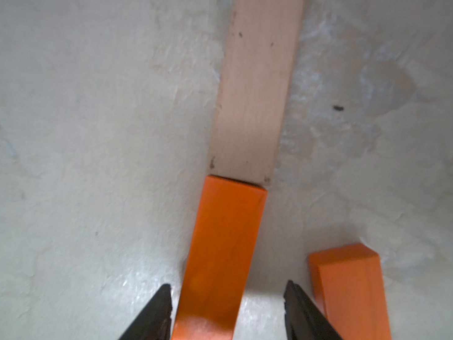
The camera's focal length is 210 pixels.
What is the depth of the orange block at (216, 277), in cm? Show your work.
True span ~ 2.8 cm
Edges: (185, 270), (245, 284)
Apparent span = sqrt((245 - 185)**2 + (284 - 270)**2) = 62 px
Depth = focal length * true span / apparent span = 210 * 2.8 / 62 = 9.5 cm
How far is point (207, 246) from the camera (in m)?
0.10
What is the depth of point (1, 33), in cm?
10.2
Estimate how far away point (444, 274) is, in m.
0.11
